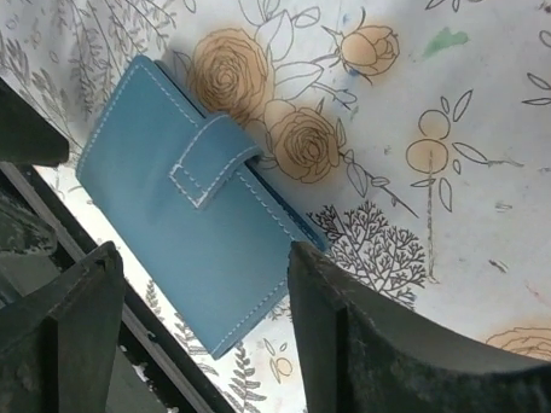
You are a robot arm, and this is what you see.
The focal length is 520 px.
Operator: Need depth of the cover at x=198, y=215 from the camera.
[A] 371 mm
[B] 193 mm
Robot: [B] 193 mm
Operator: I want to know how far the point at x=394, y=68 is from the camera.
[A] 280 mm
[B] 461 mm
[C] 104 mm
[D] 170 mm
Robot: [D] 170 mm
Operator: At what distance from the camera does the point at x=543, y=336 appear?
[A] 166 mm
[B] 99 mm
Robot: [A] 166 mm
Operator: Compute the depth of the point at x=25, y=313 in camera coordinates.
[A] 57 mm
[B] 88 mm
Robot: [B] 88 mm
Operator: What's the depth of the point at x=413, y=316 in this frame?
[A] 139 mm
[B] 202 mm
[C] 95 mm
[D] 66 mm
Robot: [C] 95 mm
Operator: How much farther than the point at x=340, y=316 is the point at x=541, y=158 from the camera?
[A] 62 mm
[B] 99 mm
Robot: [A] 62 mm
